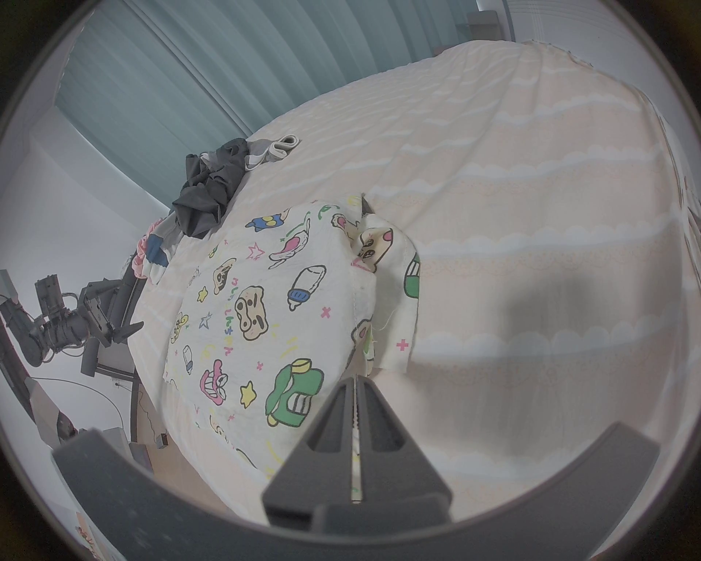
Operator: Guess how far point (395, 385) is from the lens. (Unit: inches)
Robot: about 4.6 in
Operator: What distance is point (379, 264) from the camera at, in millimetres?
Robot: about 146 mm
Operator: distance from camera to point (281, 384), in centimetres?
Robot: about 11.3 cm
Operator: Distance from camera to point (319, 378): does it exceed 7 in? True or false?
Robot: false
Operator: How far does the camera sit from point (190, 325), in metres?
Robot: about 0.191 m
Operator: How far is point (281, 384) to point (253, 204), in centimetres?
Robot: about 36.2 cm
